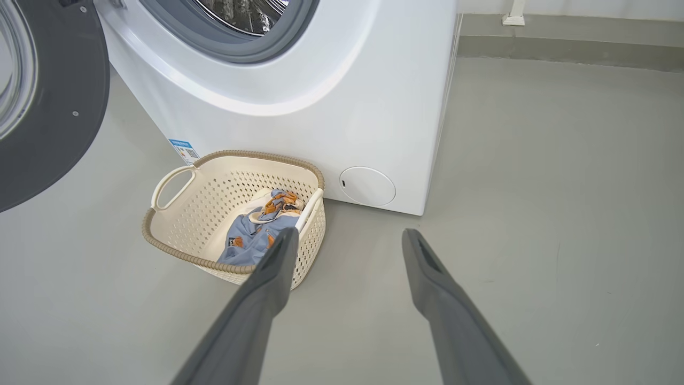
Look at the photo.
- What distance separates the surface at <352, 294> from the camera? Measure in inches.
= 17.1
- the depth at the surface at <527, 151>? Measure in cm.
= 58.4
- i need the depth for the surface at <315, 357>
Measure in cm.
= 38.2
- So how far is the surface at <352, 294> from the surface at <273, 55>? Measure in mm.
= 378
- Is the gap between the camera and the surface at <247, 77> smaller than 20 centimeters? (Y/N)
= N
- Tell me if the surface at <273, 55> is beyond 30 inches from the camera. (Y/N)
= N
